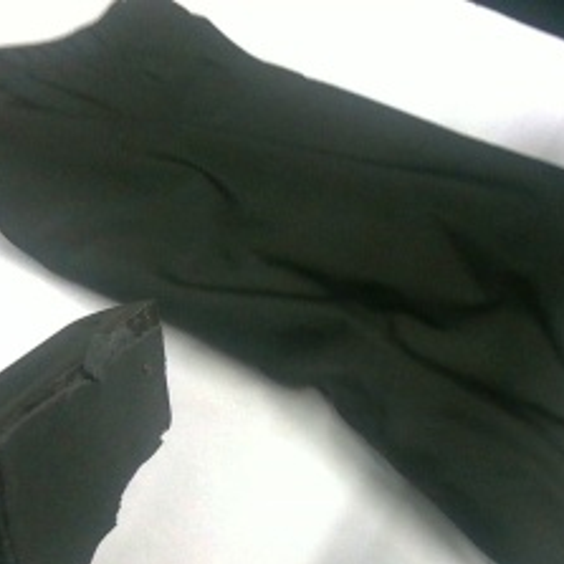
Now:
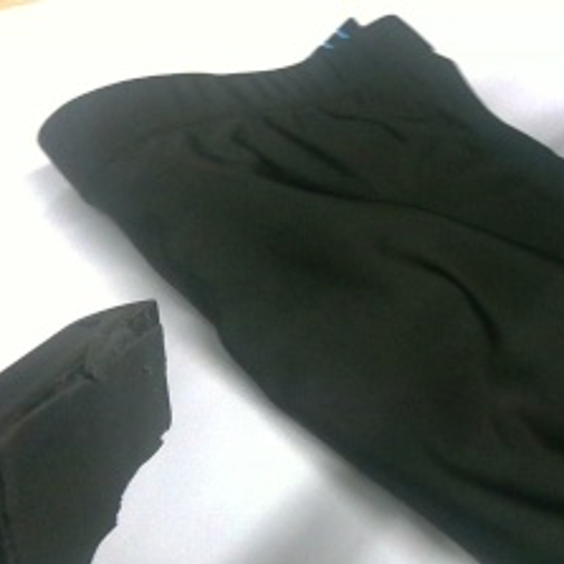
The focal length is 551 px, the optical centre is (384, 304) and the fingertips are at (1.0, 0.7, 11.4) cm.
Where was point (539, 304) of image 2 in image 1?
[274, 175]
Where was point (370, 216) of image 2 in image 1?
[125, 132]
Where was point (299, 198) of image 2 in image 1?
[60, 125]
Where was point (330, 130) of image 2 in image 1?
[93, 79]
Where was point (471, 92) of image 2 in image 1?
[227, 40]
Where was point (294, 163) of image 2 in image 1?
[57, 102]
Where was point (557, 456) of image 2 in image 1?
[276, 269]
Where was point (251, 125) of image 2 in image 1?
[15, 79]
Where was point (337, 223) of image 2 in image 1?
[93, 139]
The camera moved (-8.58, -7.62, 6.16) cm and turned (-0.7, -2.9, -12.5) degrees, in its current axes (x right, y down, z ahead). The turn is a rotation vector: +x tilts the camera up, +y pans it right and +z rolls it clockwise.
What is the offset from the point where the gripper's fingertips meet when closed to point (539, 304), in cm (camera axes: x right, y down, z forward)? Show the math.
In image 1: (274, 175)
Lens distortion: small
With the camera's turn undone = (274, 175) rotated by (0.7, 2.9, 12.5) degrees = (333, 151)
Disparity in x = 333 - 539 = -206 px
Pixels from centre = 333 - 384 = -51 px
Depth = (focal length * move right - pixels from centre * move ahead) / disparity = (551 * (-8.58) - (-51) * 6.16) / (-206) = (-4727.58 - (-314.16)) / (-206) = -4413.42 / (-206) = 21.4 cm
Right of the camera = (x - centre x) * depth / focal length = (539 - 384) * 21.4 / 551 = 6.0 cm
Down from the camera = (y - centre y) * depth / focal length = (304 - 304) * 21.4 / 551 = 0.0 cm
Offset = (right, down, depth) - fingertips = (6.0, 0.0, 21.4) - (1.0, 0.7, 11.4) = (5.0, -0.7, 10.0) cm
Between the fingers? no
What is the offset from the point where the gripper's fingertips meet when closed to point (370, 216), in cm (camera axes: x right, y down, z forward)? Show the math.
In image 1: (125, 132)
Lens distortion: small
With the camera's turn undone = (125, 132) rotated by (0.7, 2.9, 12.5) degrees = (200, 80)
Disparity in x = 200 - 370 = -170 px
Pixels from centre = 200 - 384 = -184 px
Depth = (focal length * move right - pixels from centre * move ahead) / disparity = (551 * (-8.58) - (-184) * 6.16) / (-170) = (-4727.58 - (-1133.44)) / (-170) = -3594.14 / (-170) = 21.1 cm
Right of the camera = (x - centre x) * depth / focal length = (370 - 384) * 21.1 / 551 = -0.5 cm
Down from the camera = (y - centre y) * depth / focal length = (216 - 304) * 21.1 / 551 = -3.4 cm
Offset = (right, down, depth) - fingertips = (-0.5, -3.4, 21.1) - (1.0, 0.7, 11.4) = (-1.5, -4.1, 9.7) cm
Between the fingers? no
